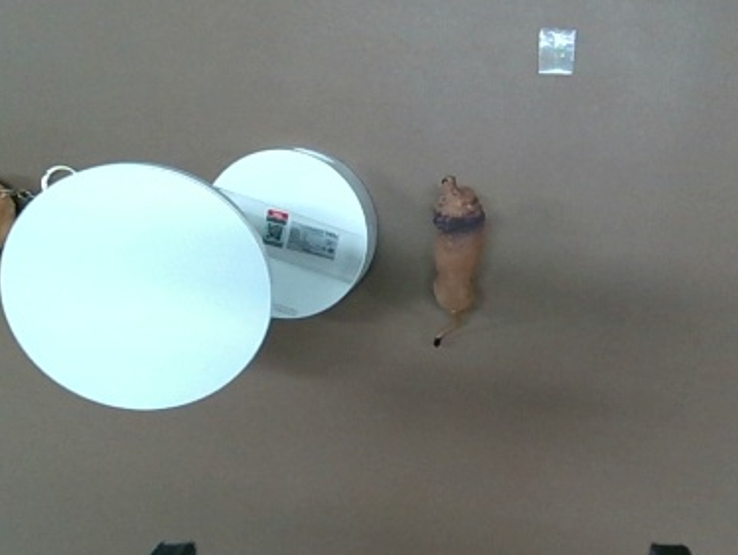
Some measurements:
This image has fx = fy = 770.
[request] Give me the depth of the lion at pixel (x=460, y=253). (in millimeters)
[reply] The camera is 503 mm from the lion at pixel (x=460, y=253).
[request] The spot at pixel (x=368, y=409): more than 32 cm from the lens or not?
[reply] Yes
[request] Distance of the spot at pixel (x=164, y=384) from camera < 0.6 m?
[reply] Yes
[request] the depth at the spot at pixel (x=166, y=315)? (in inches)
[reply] The depth is 14.4 in.
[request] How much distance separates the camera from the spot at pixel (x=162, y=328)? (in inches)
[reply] Roughly 14.4 in.
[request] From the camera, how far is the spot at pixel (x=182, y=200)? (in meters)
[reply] Close to 0.350 m.
